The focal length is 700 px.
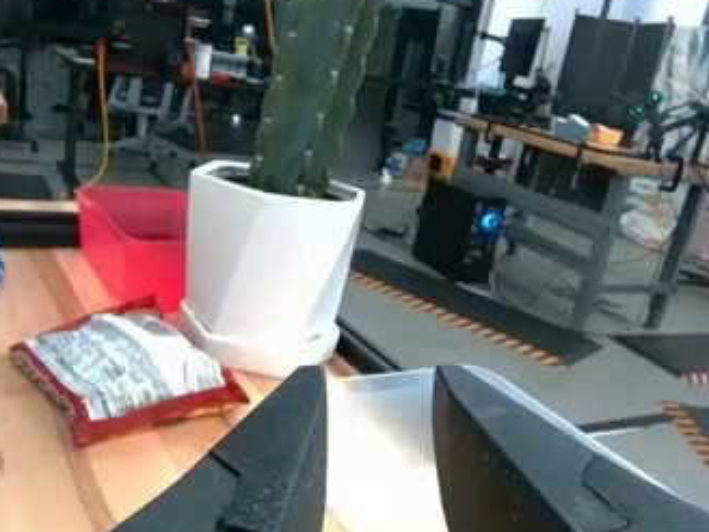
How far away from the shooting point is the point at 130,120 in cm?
466.1

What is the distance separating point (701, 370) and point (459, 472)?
3431 mm

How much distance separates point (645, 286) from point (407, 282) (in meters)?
1.295

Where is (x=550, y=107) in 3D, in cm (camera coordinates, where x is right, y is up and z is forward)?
(109.8, 89.5, 404.2)

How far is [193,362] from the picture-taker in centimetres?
44.9

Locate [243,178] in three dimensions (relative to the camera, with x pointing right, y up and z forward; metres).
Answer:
(-0.091, 0.071, 0.575)

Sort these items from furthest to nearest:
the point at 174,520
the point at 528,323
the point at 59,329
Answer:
the point at 528,323, the point at 59,329, the point at 174,520

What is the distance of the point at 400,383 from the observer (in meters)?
0.428

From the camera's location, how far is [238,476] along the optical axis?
69 millimetres

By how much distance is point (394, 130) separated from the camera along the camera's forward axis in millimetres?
5418

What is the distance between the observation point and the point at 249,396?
480mm

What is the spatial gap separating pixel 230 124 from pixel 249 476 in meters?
5.021

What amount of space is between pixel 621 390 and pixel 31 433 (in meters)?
2.711

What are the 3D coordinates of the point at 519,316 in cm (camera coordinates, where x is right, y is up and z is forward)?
(77.5, -24.0, 335.5)

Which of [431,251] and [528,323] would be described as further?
[431,251]

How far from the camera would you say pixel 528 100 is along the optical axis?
4044mm

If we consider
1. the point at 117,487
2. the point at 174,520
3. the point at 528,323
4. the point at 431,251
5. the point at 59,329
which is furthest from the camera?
the point at 431,251

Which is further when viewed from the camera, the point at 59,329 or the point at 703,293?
the point at 703,293

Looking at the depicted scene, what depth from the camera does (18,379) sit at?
0.436 meters

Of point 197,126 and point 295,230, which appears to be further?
point 197,126

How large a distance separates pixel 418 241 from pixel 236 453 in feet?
13.088

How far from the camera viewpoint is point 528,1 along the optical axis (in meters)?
4.949

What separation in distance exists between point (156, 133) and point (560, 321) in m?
2.926
